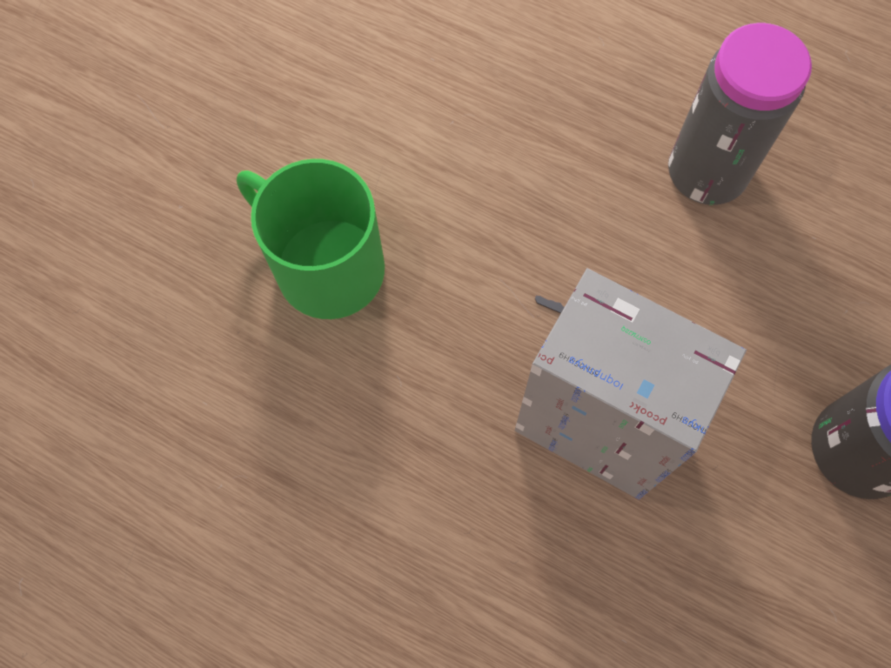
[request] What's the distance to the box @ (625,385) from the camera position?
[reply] 0.513 meters.
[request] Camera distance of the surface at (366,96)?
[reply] 0.770 meters.
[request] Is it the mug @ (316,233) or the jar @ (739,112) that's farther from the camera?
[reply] The mug.
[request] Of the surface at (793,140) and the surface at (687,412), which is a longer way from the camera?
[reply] The surface at (793,140).
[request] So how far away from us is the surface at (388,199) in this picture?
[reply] 0.739 meters.
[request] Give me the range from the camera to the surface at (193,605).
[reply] 0.638 meters.
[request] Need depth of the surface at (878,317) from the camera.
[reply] 0.702 meters.
